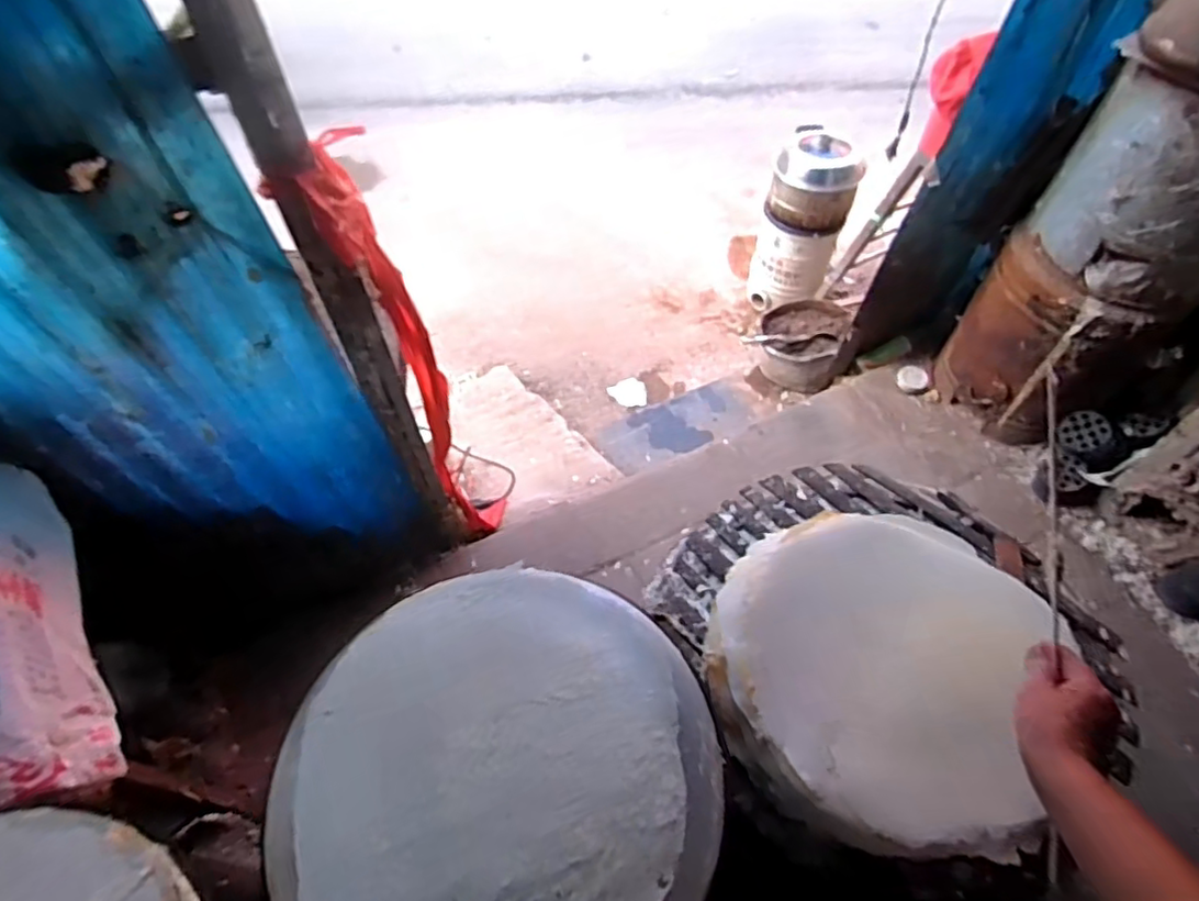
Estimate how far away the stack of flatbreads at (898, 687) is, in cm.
70.4
